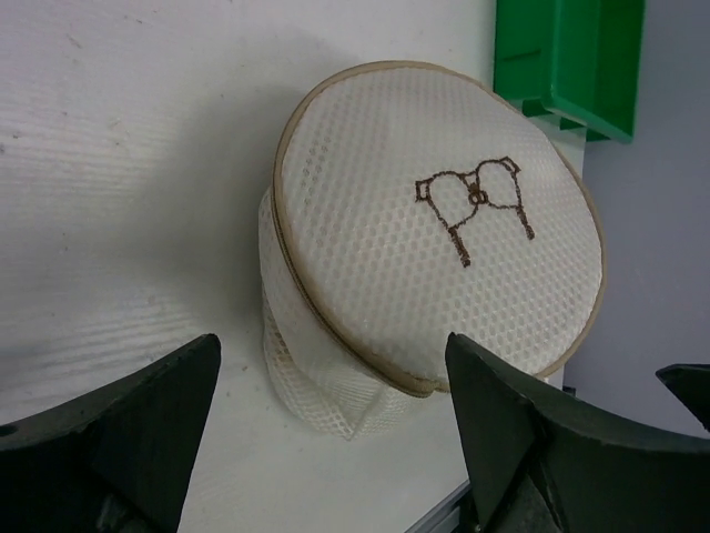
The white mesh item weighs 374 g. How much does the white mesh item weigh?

The white mesh item weighs 374 g.

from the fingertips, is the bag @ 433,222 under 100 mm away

yes

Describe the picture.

A white mesh bag with tan trim and a brown embroidered design sits on a white surface between dark gripper fingers, with a green plastic bin at the upper right.

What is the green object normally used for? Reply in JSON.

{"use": "holding or storing items"}

